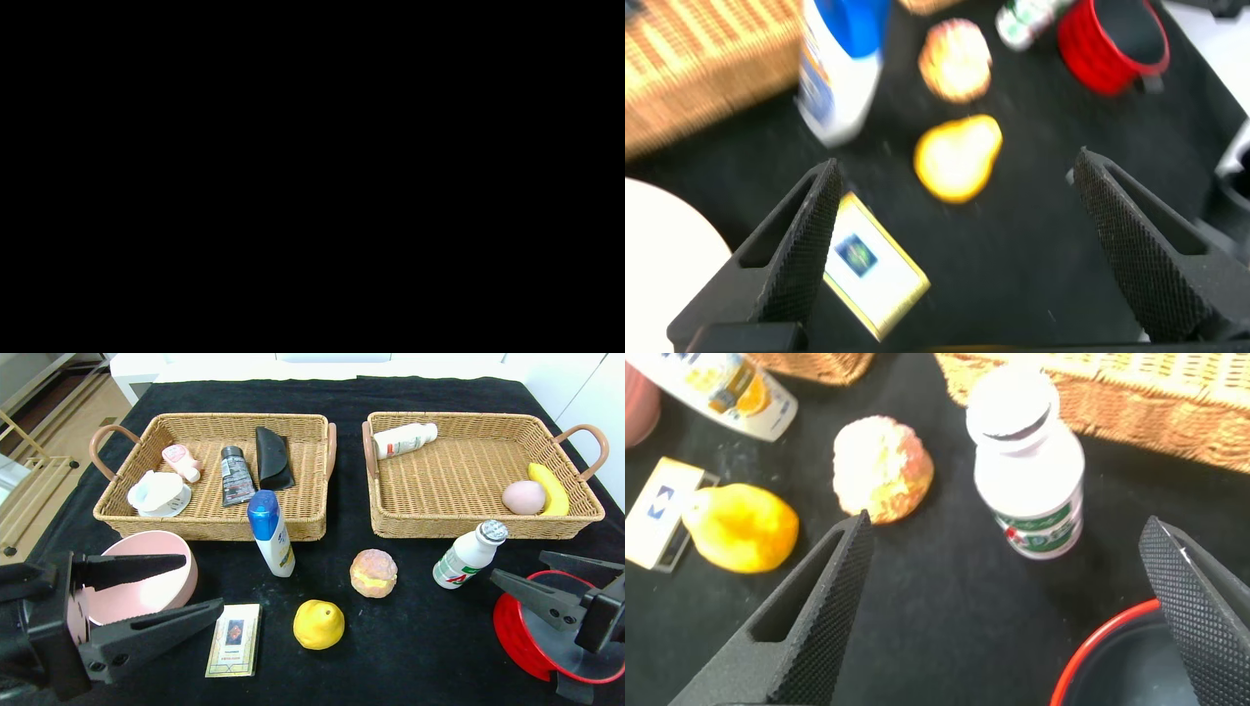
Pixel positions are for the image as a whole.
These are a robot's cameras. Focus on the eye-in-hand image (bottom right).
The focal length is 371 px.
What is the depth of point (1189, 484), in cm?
24.6
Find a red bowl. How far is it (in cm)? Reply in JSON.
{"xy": [1153, 678], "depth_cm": 21.9}
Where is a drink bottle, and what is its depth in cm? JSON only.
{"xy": [1028, 461], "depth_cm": 14.3}
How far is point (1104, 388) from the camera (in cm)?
22.1
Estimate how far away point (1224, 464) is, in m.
0.237
